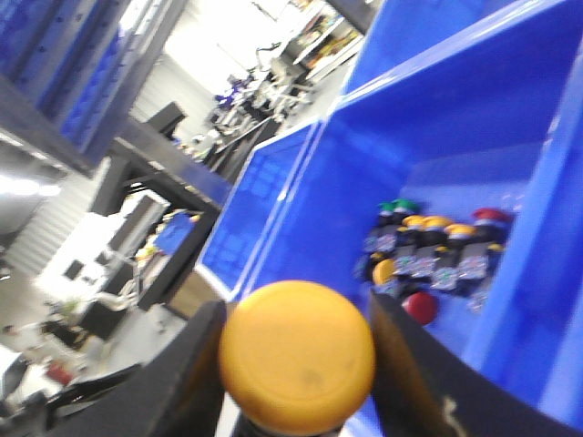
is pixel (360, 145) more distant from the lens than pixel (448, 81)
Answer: Yes.
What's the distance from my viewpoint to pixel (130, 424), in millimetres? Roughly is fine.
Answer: 65
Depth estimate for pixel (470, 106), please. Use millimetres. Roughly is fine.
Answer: 479
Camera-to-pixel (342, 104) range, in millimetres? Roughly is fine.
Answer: 630
